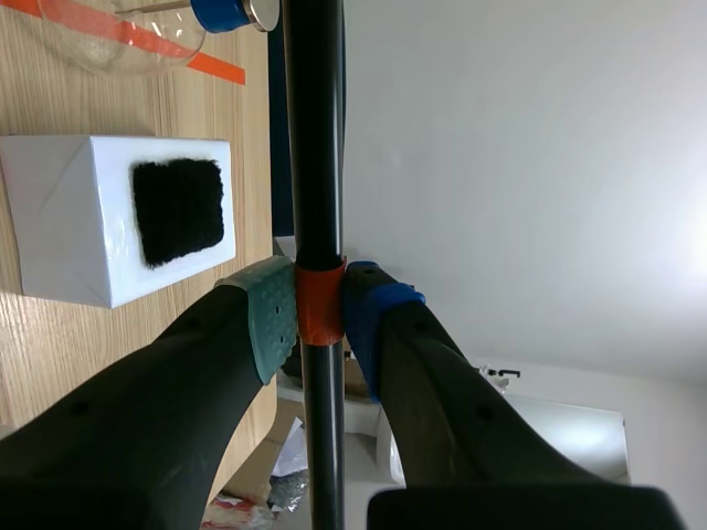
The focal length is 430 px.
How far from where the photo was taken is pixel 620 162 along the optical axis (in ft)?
4.537

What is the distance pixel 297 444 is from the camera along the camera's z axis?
2.085 m

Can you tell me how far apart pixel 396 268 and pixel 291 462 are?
1050mm

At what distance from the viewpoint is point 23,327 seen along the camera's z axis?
30.2 centimetres

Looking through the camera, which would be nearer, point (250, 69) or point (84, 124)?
point (84, 124)

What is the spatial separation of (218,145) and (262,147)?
22.7cm

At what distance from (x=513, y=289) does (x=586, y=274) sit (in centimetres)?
31.4

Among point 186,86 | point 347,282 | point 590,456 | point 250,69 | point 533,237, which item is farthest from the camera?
point 590,456

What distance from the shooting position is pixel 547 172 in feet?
4.832

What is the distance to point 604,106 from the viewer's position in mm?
1269

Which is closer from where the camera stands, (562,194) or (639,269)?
(562,194)

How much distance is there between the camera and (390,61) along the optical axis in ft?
4.449

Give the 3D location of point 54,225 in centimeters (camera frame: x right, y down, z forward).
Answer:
(-19.8, -2.4, 27.7)

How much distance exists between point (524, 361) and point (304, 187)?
2.642m

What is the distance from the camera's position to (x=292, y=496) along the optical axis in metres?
2.017

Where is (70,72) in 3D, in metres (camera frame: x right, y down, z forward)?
(-0.218, -0.143, 0.321)

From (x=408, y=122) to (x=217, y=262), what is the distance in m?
1.226

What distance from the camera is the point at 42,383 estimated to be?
12.53 inches

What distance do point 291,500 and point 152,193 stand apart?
2090 millimetres

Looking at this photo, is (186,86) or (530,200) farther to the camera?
(530,200)

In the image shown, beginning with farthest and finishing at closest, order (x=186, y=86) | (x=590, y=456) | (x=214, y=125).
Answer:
(x=590, y=456)
(x=214, y=125)
(x=186, y=86)

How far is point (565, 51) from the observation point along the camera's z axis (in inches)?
47.29

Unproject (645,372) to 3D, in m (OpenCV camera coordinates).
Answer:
(1.525, 0.590, 2.283)
